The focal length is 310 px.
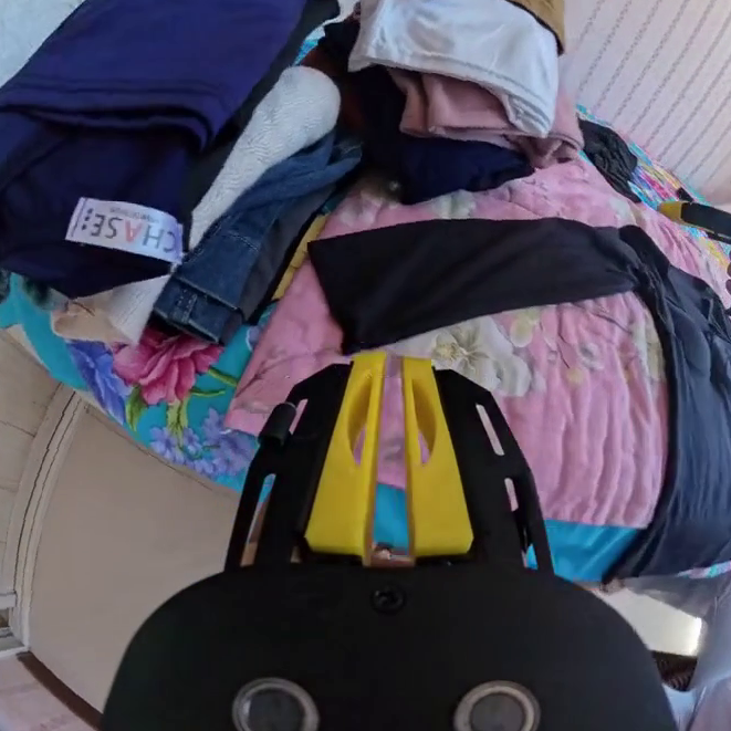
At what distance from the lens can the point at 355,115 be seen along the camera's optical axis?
1.056 ft

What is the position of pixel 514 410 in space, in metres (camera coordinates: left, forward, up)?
(-0.140, 0.271, -0.044)

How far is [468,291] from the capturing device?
1.010 ft

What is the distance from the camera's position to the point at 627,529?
0.847 feet

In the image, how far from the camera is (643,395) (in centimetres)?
30.1

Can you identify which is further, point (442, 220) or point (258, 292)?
point (442, 220)

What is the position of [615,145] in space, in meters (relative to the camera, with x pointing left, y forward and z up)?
(-0.844, 0.681, 0.763)

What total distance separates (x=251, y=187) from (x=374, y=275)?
144mm

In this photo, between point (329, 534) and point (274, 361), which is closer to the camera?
point (329, 534)

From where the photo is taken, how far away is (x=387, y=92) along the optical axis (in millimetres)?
283

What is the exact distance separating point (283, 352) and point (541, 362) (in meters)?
0.257

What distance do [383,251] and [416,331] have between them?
0.326 ft

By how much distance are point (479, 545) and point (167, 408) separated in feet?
1.071

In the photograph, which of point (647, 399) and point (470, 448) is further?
point (647, 399)

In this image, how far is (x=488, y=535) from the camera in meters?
0.060

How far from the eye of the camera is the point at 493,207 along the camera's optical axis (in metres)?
0.402

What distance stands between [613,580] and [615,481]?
0.547 feet

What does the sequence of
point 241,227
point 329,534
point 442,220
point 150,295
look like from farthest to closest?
1. point 442,220
2. point 241,227
3. point 150,295
4. point 329,534

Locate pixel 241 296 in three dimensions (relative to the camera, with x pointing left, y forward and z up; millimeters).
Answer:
(113, 269, 61)

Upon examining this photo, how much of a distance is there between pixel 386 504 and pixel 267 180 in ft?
0.999

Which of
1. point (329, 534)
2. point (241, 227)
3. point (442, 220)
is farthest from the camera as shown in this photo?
point (442, 220)

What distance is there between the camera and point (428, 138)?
0.292 meters

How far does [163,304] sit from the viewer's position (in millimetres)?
220
